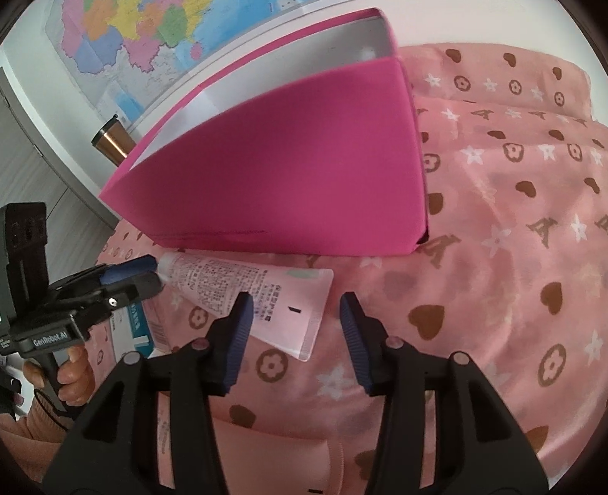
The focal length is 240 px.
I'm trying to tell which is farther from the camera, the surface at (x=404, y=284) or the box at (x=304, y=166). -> The surface at (x=404, y=284)
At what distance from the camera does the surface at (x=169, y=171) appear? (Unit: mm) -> 111 mm
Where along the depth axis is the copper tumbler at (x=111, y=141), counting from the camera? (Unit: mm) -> 339 mm
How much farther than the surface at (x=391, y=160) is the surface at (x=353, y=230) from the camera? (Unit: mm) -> 45 mm
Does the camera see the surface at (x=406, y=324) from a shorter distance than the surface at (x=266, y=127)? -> No
